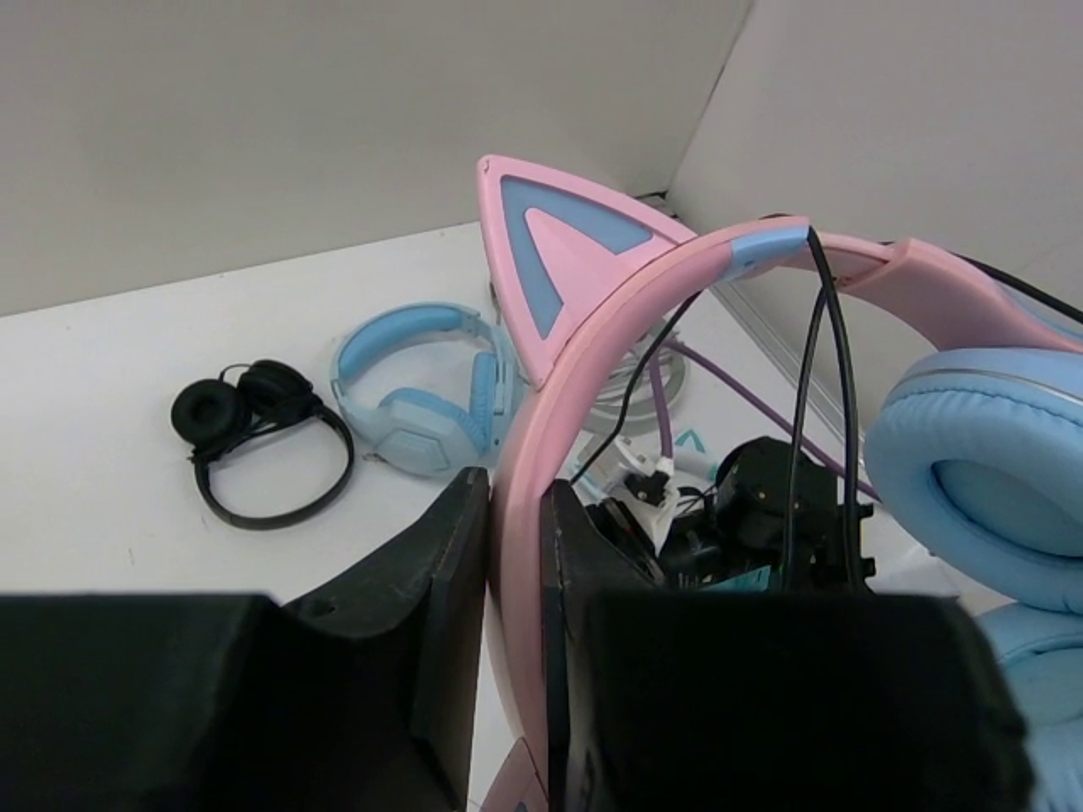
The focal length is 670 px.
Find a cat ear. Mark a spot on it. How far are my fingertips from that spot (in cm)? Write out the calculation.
Where the fingertips would meet: at (514, 486), depth ≈ 14.9 cm
Cat ear: at (566, 237), depth ≈ 14.3 cm
Ahead = object depth - fingertip depth = 14.3 - 14.9 = -0.6 cm
Right of the fingertips ≈ 1.1 cm
Down from the fingertips ≈ -5.4 cm
Total distance = sqrt(ahead^2 + right^2 + down^2) = sqrt((-0.6)^2 + 1.1^2 + (-5.4)^2) = 5.5 cm
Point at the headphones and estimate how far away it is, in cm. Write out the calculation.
Location: (220, 415)
Opposite edges: (195, 472), (338, 415)
Size in pixels = sqrt((338 - 195)^2 + (472 - 415)^2) = 154 px
True size ≈ 14.4 cm
Depth = focal length * true size / size in pixels = 670 * 14.4 / 154 = 62.6 cm
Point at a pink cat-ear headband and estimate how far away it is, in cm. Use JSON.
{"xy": [588, 266], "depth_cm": 14.2}
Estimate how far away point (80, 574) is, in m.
0.571
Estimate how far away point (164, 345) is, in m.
0.718
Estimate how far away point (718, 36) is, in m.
0.894
